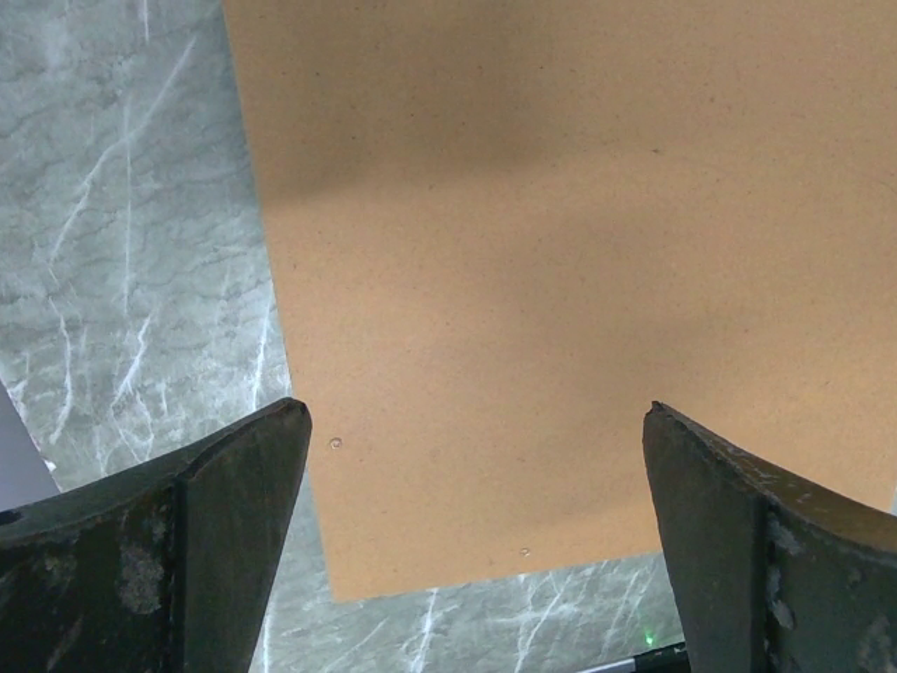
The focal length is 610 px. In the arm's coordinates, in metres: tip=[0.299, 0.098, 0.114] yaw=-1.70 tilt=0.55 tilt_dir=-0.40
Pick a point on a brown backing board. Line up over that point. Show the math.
Brown backing board: at (615, 202)
Where the gripper would land: (442, 293)
Gap right in the picture ≈ 0.070 m
Gap up in the picture ≈ 0.035 m
Picture right, in the arm's axes = (cos(yaw), sin(yaw)) = (cos(-1.70), sin(-1.70)) = (-0.129, -0.992)
Picture up, in the arm's axes = (-sin(yaw), cos(yaw)) = (0.992, -0.129)
Move = gap right · picture right + gap up · picture up = 0.070 · (-0.129, -0.992) + 0.035 · (0.992, -0.129) = (0.026, -0.074) m
Target = tip + move = (0.299, 0.098) + (0.026, -0.074) = (0.325, 0.024) m
Distance to move = √(0.026² + (-0.074)²) = 0.078 m
Lined up to begin with (within 0.02 m)? 0.078 ≥ 0.02, so no
